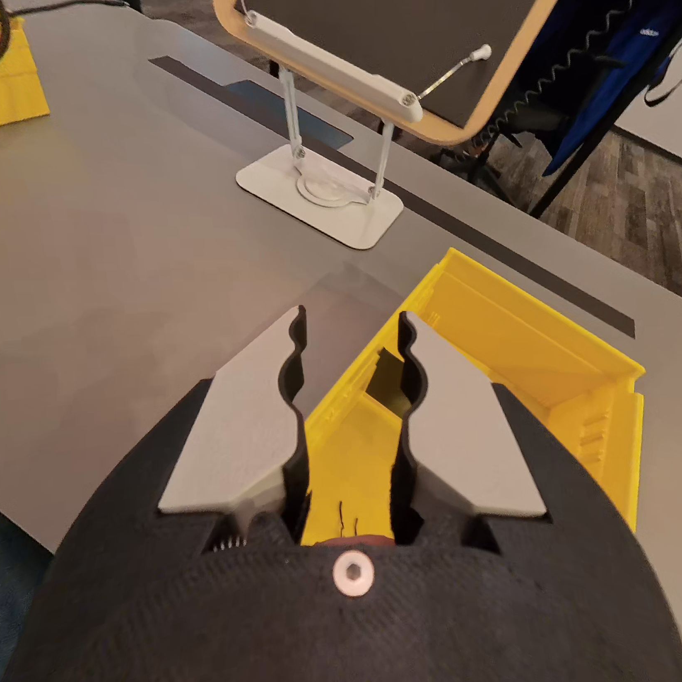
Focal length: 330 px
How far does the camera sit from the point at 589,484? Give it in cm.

6.5 cm.

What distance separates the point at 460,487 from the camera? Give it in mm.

65 mm.

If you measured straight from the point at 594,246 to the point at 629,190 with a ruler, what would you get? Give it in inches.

47.9 in.

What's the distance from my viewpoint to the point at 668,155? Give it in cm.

335.7 cm.

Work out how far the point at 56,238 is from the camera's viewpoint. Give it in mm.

369 mm.

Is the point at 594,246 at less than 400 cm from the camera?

Yep.

